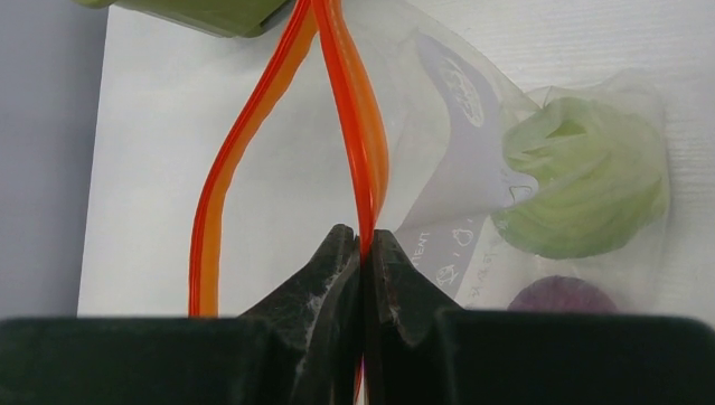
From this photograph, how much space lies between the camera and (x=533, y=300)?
0.338 metres

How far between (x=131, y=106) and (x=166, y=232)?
186 mm

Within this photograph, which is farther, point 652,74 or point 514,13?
point 514,13

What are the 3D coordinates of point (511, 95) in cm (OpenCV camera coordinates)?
(11.4, -7.9, 34.9)

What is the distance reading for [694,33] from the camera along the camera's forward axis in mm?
293

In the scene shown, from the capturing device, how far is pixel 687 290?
288 mm

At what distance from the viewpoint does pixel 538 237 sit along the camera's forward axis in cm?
32.5

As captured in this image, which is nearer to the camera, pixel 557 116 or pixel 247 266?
pixel 557 116

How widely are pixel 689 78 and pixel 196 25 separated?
1.324ft

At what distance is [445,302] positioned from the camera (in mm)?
90

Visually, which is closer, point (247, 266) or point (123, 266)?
point (247, 266)

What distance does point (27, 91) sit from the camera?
2.113ft

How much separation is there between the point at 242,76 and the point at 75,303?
0.443 meters

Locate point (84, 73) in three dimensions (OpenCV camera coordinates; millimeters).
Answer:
(-395, -188, 696)

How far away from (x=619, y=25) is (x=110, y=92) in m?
0.629

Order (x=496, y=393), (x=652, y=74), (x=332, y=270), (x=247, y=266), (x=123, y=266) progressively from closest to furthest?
1. (x=496, y=393)
2. (x=332, y=270)
3. (x=652, y=74)
4. (x=247, y=266)
5. (x=123, y=266)

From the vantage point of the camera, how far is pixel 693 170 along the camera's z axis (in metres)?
0.290

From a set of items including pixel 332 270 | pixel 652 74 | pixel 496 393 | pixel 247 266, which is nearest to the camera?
pixel 496 393

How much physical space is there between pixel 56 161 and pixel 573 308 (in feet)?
2.230

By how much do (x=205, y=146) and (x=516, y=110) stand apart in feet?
1.156

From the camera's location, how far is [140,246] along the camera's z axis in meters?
0.604

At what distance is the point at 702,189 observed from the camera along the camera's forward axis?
0.941 feet

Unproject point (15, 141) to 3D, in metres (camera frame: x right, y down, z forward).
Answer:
(-0.450, -0.081, 0.638)
